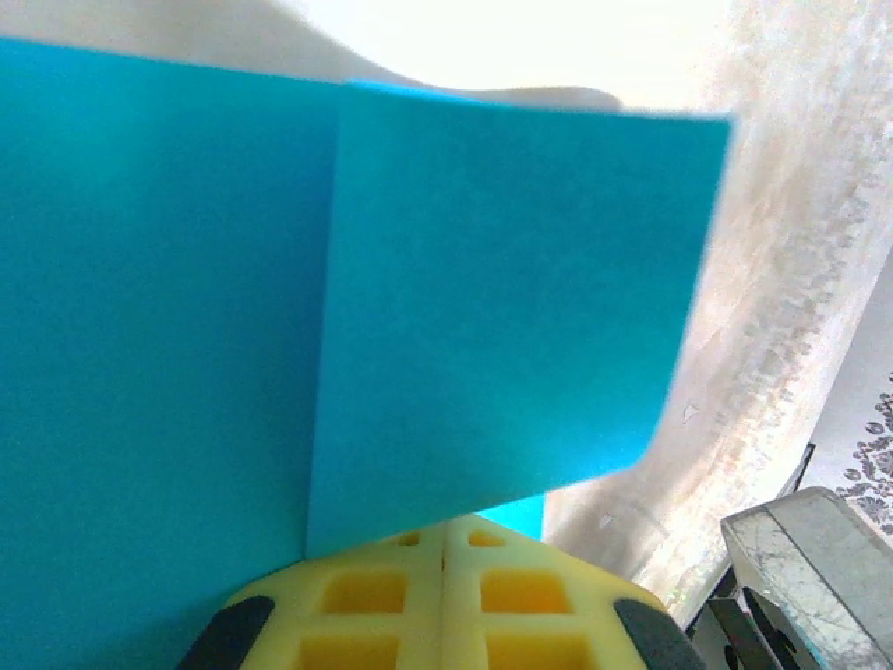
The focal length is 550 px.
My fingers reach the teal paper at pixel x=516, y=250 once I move 11 mm right, 48 mm up and 10 mm forward.
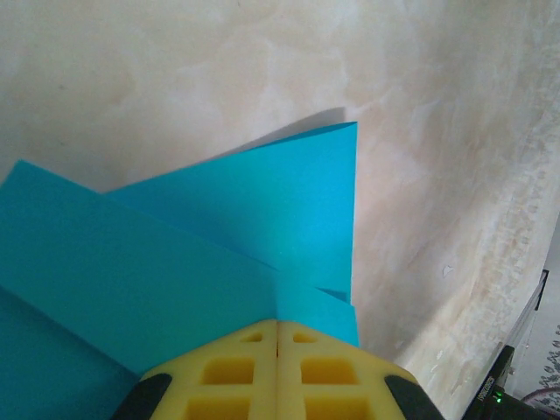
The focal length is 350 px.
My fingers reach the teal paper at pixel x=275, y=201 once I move 1 mm left, 40 mm up and 3 mm forward.
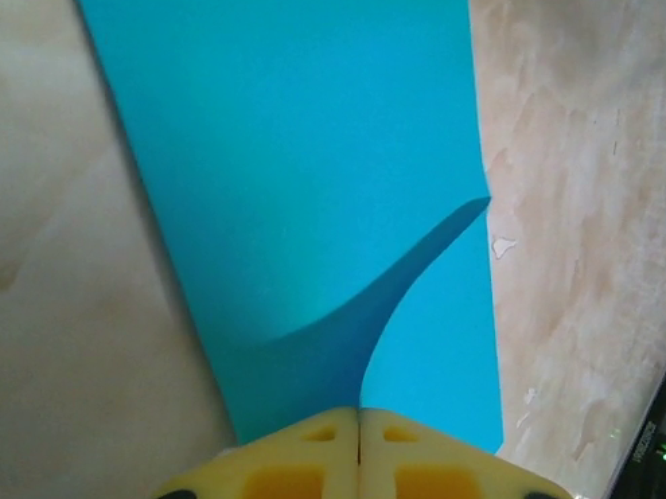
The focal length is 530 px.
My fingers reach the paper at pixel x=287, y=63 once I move 13 mm left, 59 mm up and 29 mm forward.
